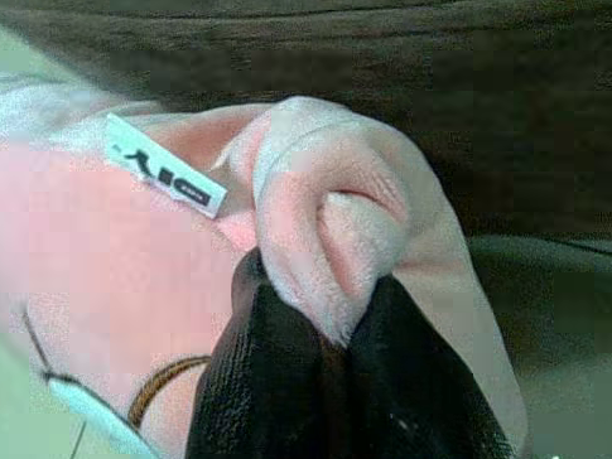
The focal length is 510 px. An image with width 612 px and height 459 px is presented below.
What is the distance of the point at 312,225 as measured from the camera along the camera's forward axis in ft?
0.25

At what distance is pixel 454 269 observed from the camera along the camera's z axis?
11.8 centimetres

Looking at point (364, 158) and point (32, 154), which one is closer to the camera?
point (364, 158)

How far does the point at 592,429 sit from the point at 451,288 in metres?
0.32

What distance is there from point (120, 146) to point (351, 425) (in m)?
0.09

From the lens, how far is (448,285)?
111mm

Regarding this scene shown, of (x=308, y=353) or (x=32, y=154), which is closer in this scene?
(x=308, y=353)

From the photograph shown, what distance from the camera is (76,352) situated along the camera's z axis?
0.13 metres

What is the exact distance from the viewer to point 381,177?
0.271ft

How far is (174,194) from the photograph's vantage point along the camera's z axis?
5.02 inches

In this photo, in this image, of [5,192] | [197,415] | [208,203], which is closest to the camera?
[197,415]

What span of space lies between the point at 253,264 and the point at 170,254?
48 millimetres

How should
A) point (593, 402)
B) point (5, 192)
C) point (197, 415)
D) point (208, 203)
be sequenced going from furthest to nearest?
point (593, 402)
point (5, 192)
point (208, 203)
point (197, 415)

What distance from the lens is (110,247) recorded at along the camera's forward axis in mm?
132

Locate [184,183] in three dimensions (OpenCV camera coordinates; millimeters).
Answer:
(-29, -11, 122)

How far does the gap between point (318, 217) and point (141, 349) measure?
2.44 inches

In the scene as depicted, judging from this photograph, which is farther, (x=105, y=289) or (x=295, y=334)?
(x=105, y=289)

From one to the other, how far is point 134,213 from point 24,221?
0.159 ft

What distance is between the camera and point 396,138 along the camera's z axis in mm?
97

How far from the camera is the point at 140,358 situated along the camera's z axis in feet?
0.38

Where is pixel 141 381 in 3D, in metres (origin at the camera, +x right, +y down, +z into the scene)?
(-0.037, 0.034, 0.112)

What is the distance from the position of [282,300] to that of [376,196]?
0.078 feet

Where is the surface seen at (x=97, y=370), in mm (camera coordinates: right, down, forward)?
(-51, 35, 123)
